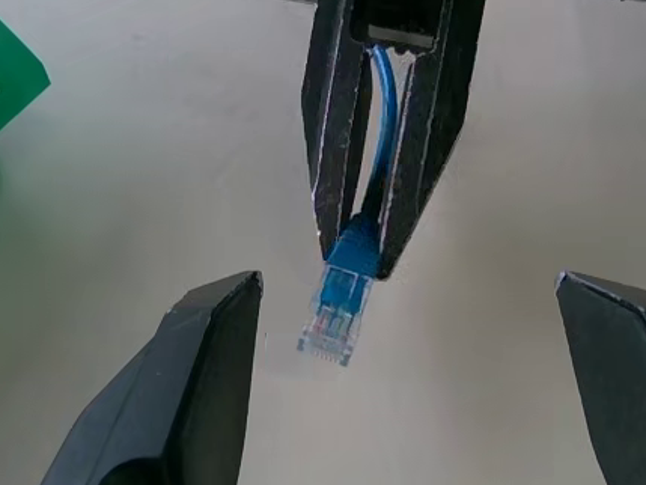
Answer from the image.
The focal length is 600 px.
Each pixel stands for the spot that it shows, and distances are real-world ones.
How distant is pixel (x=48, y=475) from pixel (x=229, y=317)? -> 3.0 centimetres.
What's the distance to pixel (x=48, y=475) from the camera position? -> 6.3 centimetres.
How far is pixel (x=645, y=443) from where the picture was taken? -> 7.2 centimetres.
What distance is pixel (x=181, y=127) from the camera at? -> 21.2 centimetres.
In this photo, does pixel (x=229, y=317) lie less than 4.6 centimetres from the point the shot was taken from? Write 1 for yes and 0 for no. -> 0
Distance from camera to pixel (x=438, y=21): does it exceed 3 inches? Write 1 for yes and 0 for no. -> 1
